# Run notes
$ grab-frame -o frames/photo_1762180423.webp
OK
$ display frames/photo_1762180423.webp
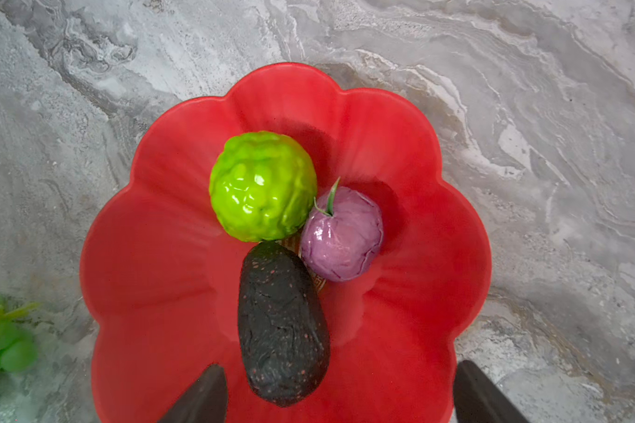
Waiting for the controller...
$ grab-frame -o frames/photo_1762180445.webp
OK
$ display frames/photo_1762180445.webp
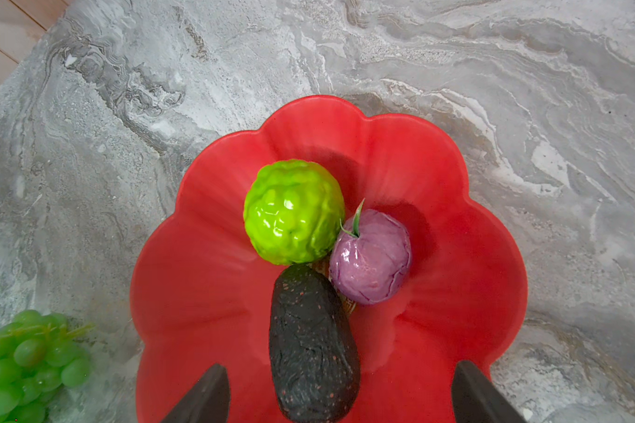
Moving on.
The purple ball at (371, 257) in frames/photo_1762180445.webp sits 18.8 centimeters from the camera.
